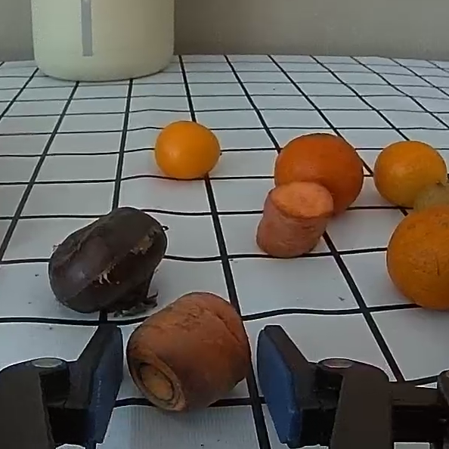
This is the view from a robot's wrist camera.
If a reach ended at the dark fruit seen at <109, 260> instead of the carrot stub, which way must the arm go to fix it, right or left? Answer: right
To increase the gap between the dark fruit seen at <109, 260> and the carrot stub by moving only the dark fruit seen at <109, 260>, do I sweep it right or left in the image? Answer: left
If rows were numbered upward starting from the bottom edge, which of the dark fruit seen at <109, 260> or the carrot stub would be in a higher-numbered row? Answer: the dark fruit
